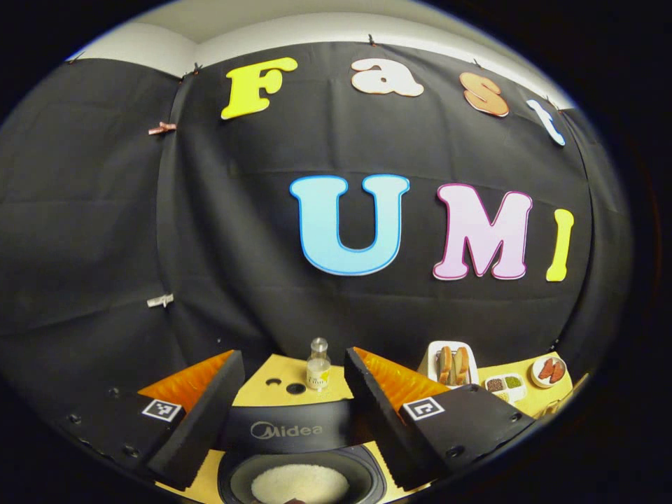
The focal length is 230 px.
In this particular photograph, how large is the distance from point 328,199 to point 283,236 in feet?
0.604

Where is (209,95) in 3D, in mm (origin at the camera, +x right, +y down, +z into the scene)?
(-463, -739, 581)

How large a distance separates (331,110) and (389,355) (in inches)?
35.43

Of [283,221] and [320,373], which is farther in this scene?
[283,221]

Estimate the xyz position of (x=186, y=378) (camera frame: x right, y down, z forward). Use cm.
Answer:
(-7.7, 8.0, 8.3)

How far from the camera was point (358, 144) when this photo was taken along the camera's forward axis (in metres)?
0.583

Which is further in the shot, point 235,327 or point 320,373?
point 235,327

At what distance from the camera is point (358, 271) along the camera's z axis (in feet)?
2.054

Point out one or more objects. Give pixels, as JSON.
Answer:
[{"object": "open black rice cooker", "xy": [300, 447]}]

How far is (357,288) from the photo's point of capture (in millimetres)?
634

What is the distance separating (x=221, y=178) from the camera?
24.70 inches

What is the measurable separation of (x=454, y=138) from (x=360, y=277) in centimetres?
56.6

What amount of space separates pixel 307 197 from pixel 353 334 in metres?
0.488

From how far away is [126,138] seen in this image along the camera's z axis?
40.0cm

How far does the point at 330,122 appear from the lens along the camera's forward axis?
58.1cm

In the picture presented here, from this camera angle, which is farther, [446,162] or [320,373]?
[446,162]

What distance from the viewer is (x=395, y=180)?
1.915ft

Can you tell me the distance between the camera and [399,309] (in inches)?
24.48
